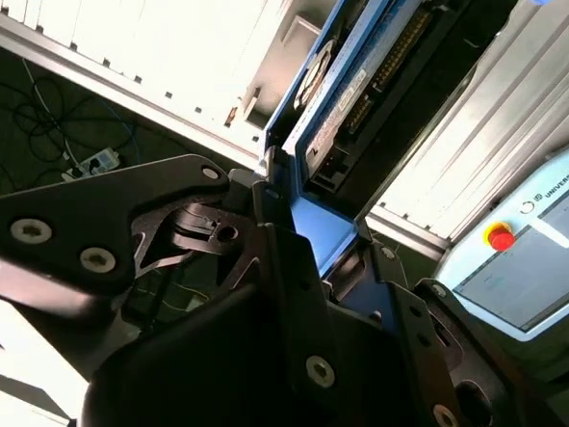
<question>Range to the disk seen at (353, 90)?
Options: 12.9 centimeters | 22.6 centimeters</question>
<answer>12.9 centimeters</answer>
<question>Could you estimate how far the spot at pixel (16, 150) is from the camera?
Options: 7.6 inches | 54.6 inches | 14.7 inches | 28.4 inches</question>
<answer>54.6 inches</answer>
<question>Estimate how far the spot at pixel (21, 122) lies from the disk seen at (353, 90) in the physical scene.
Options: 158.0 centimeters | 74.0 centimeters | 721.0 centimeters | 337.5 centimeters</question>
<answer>158.0 centimeters</answer>
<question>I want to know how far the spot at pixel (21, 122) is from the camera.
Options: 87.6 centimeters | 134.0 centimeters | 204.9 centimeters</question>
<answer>134.0 centimeters</answer>
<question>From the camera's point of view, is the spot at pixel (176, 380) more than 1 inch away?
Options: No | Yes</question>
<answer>Yes</answer>
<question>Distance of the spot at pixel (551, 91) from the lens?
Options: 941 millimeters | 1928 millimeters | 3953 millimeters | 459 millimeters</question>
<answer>459 millimeters</answer>
